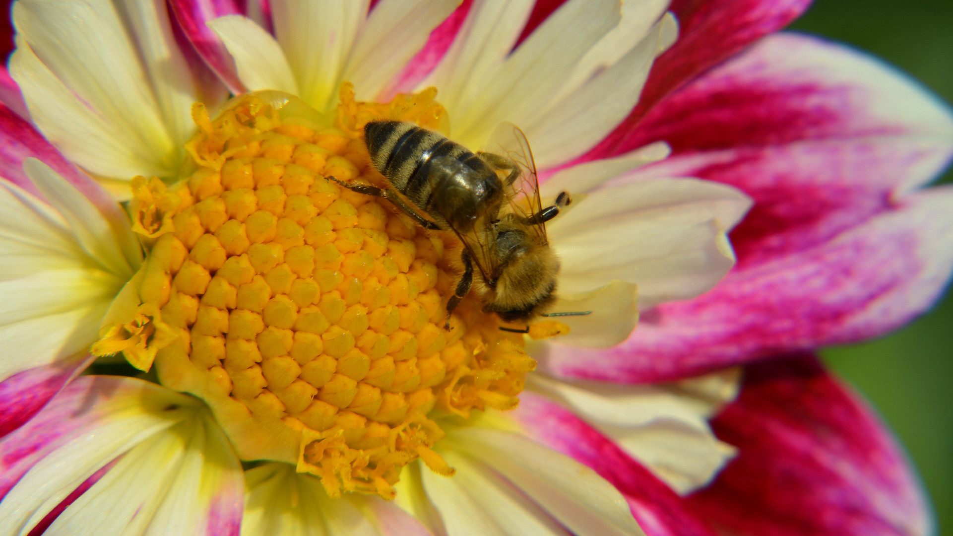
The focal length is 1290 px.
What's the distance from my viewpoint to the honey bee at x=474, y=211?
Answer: 6.2 centimeters, roughly.
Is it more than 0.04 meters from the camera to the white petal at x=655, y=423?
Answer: yes
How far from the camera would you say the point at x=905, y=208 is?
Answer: Its depth is about 7.1 centimeters.
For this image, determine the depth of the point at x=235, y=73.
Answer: 5.9 centimeters or so.
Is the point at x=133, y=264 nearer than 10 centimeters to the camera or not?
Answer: yes
